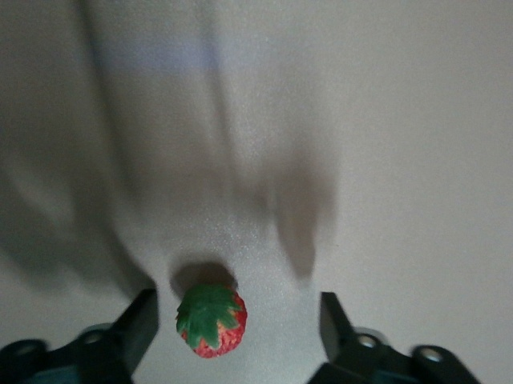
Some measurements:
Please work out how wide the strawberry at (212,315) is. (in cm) About 3.0 cm.
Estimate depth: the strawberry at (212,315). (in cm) 12.9 cm, roughly.
